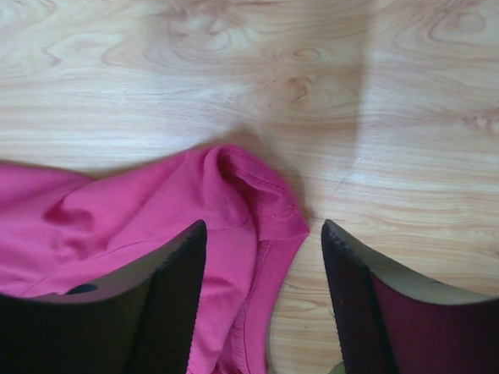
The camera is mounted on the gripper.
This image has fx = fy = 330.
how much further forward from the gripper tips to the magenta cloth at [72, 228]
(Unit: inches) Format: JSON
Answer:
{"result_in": 1.3}
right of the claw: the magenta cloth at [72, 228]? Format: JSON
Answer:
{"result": false}
